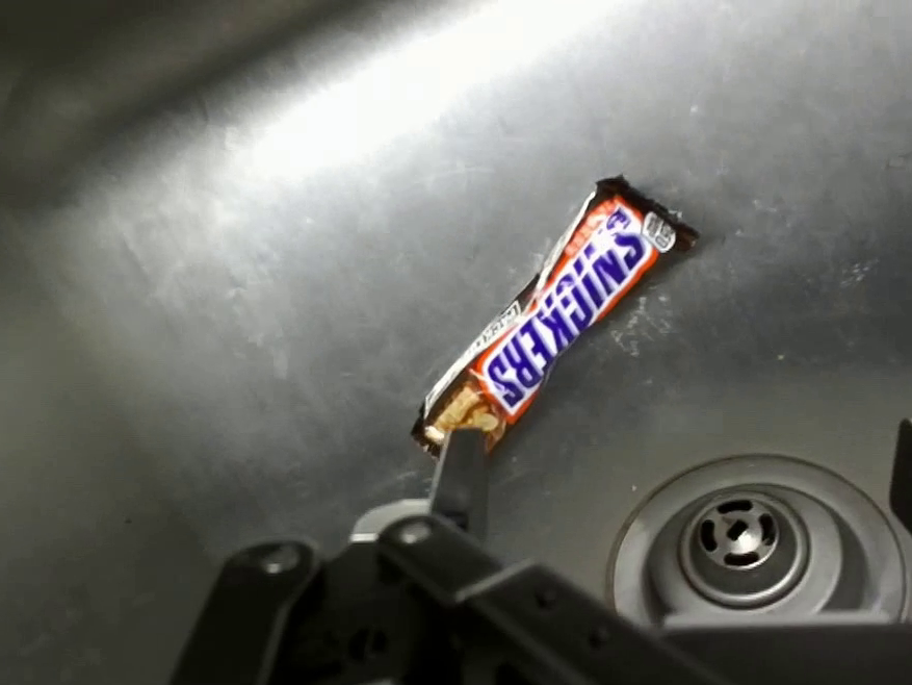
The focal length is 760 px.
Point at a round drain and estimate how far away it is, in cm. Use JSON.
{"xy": [759, 537], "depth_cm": 31.5}
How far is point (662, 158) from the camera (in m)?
0.257
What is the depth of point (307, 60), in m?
0.255
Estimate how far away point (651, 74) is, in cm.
25.0
